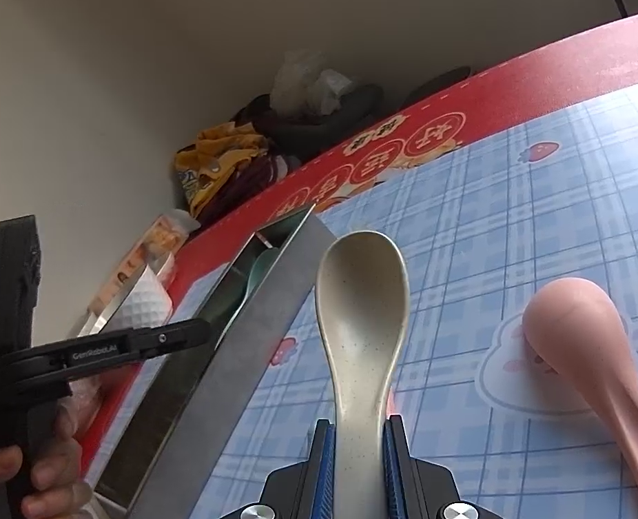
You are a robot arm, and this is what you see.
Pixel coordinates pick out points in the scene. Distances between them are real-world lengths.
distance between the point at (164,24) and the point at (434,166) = 1.360 m
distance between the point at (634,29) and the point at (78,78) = 1.240 m
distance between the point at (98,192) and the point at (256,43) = 0.694 m
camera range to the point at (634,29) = 0.301 m
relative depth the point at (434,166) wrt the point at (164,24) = -0.922 m
